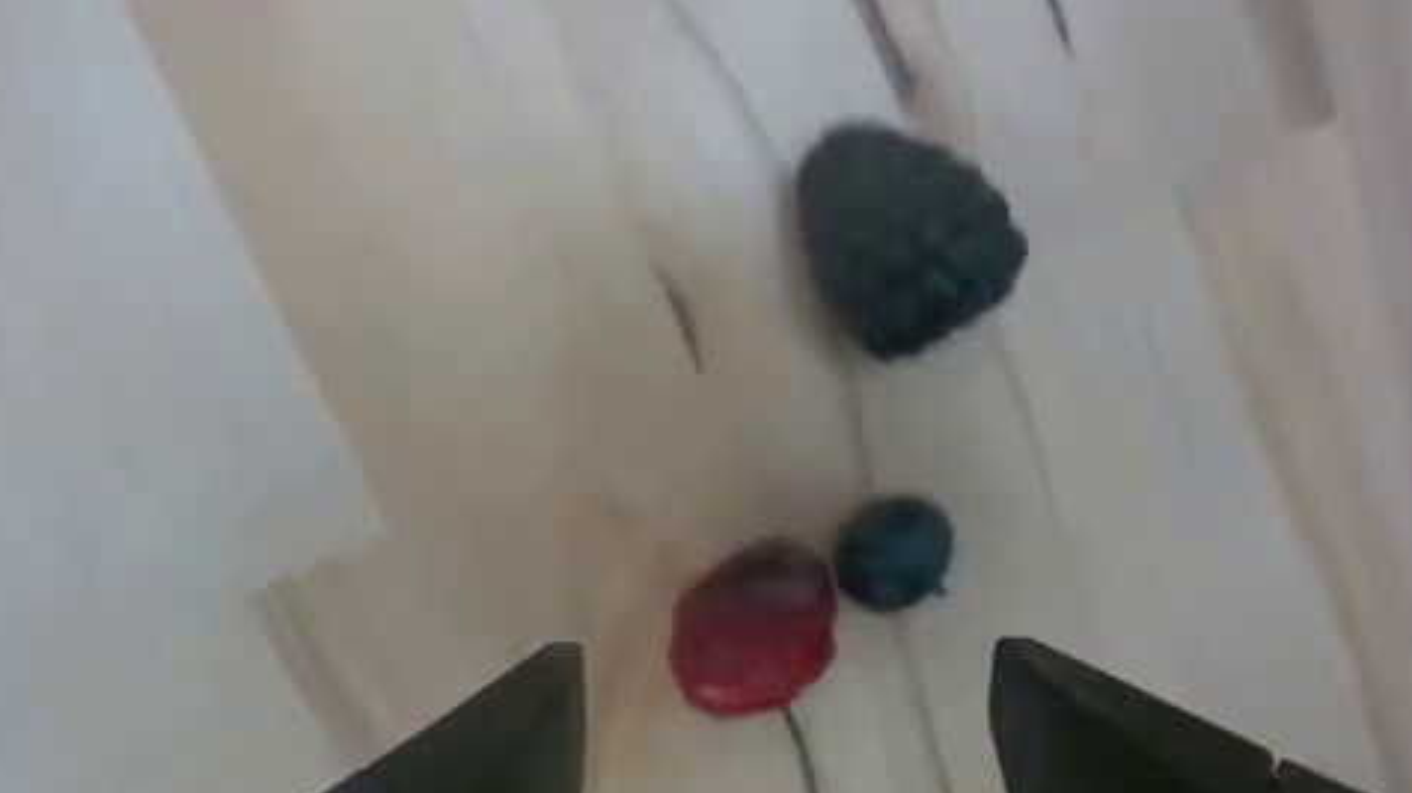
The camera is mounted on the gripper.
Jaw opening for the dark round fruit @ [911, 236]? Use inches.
0.8 in
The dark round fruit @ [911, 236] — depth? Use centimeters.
10.6 cm
